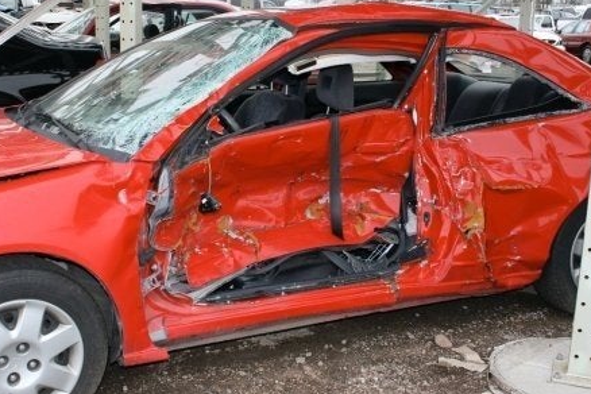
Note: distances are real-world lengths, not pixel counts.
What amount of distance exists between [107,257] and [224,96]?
0.80m

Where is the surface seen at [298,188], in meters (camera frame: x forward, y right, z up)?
(3.59, 0.02, 0.04)

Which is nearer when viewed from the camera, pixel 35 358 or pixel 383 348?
pixel 35 358

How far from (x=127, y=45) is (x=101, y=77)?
2.82 ft

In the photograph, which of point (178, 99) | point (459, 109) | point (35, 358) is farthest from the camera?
point (459, 109)

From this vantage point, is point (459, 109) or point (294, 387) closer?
point (294, 387)

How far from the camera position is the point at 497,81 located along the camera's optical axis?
15.1ft

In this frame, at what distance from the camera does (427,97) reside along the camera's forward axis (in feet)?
11.8

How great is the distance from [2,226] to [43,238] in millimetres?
144

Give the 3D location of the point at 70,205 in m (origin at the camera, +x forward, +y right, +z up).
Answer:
(2.72, -0.79, -0.03)

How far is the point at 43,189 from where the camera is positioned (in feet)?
8.83

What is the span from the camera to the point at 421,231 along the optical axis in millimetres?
3549

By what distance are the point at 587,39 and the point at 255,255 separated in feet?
73.0

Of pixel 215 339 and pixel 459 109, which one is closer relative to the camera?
pixel 215 339

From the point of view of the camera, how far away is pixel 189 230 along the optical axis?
3326 mm

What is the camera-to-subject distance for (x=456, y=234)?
351 cm

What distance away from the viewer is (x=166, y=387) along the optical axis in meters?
3.24

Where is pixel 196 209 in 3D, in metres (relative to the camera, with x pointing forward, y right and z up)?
(3.34, -0.43, -0.06)

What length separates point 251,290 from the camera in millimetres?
3200

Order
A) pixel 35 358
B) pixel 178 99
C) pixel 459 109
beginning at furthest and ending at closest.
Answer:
pixel 459 109
pixel 178 99
pixel 35 358

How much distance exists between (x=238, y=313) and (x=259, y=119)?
98cm

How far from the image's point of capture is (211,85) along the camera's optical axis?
315 cm

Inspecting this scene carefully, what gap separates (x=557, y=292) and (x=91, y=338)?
2311 millimetres
